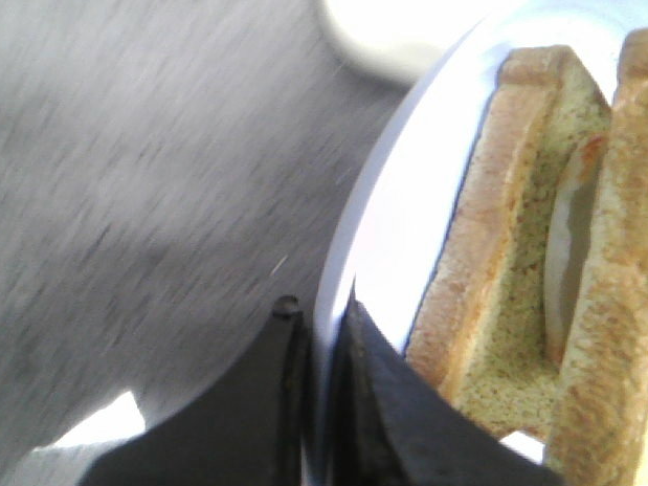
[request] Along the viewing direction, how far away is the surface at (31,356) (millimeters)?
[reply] That's 169 mm.
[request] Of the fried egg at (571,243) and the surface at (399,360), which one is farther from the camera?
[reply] The fried egg at (571,243), it's more distant.
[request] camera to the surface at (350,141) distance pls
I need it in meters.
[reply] Somewhere near 0.244 m.
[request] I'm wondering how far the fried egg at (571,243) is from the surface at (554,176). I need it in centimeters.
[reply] Around 2.0 cm, point to point.
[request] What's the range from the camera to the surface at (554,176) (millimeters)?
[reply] Approximately 147 mm.
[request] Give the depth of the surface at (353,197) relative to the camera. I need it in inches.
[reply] Looks like 4.2 in.
